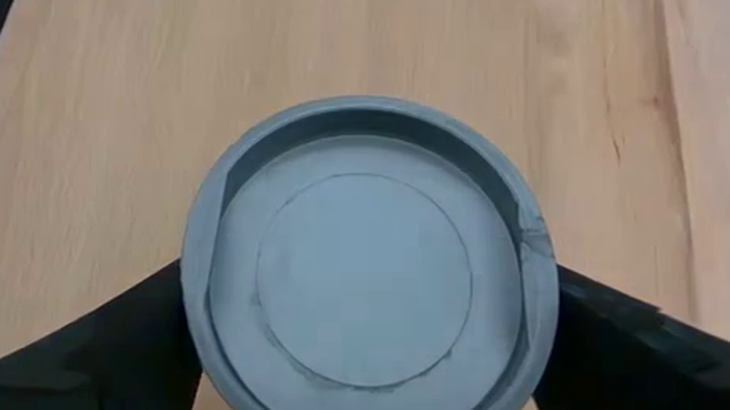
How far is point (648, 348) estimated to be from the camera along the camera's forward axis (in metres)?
0.07

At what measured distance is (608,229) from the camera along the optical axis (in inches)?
9.48

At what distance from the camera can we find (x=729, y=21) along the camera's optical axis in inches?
11.17

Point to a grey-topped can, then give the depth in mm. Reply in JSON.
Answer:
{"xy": [368, 272], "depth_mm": 98}

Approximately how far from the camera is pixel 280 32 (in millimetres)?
218

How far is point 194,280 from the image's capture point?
83mm

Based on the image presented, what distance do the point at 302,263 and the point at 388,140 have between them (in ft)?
0.10

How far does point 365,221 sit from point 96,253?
14.3 centimetres

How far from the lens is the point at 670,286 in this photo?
23.6 cm

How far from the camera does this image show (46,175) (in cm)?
20.4

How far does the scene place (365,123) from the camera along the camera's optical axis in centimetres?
10.7

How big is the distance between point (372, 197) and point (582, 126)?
0.609 ft

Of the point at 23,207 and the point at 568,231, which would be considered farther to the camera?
the point at 568,231

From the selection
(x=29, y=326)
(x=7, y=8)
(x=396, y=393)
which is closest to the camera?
(x=396, y=393)

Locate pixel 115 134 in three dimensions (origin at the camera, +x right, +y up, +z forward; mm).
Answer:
(-107, 30, 211)

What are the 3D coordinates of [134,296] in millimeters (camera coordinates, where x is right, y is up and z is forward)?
(-36, -14, 78)

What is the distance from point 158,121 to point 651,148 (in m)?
0.23
